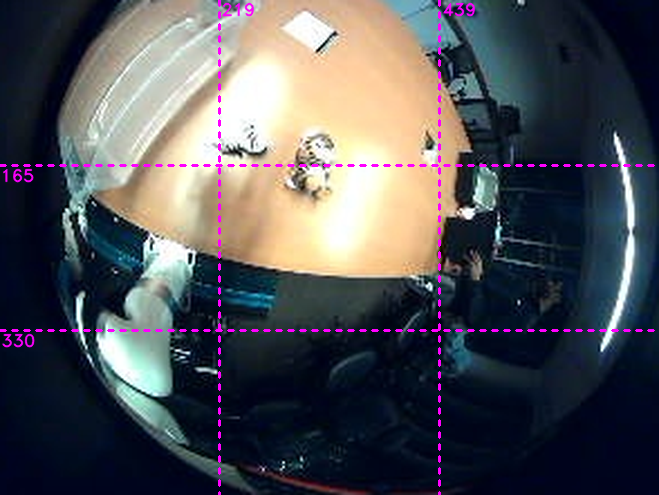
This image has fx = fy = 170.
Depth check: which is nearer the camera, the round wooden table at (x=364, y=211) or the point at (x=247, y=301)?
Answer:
the point at (x=247, y=301)
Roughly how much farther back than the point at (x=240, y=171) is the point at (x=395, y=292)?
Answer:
2.062 metres
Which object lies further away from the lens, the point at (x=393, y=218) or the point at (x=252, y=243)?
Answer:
the point at (x=393, y=218)
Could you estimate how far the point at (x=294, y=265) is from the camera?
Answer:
0.479 metres
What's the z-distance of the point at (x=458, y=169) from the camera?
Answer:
0.982 metres
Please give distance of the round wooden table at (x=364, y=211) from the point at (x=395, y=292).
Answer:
2.170 metres
